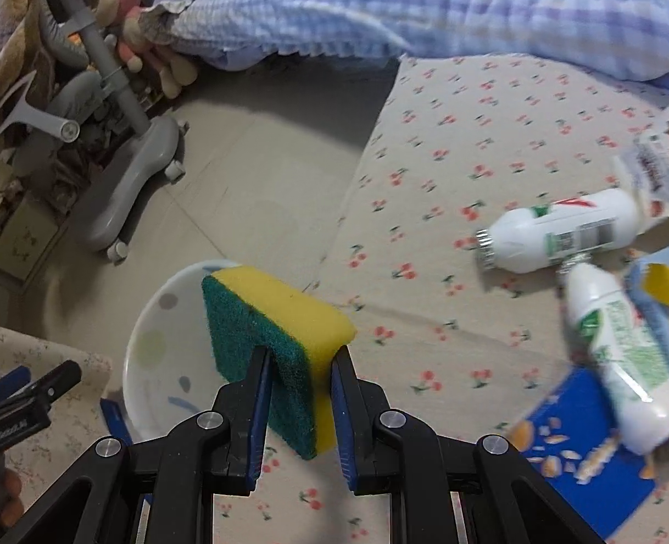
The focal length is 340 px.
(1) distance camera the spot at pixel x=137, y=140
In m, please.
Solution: 1.033 meters
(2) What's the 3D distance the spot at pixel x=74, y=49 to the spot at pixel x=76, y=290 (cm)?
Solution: 81.6 centimeters
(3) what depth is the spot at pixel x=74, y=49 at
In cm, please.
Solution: 58.8 centimeters
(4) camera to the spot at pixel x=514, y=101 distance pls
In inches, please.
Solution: 9.8 inches
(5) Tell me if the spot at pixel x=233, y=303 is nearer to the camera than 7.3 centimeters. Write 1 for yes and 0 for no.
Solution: 0
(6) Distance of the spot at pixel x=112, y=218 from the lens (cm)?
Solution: 85.9 centimeters
